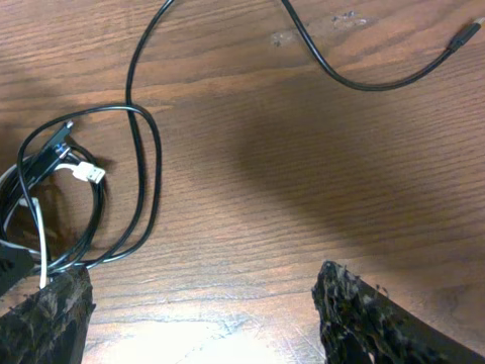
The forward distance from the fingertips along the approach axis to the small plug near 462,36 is 22 cm.
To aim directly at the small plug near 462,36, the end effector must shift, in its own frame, up.
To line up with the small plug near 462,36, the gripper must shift right.
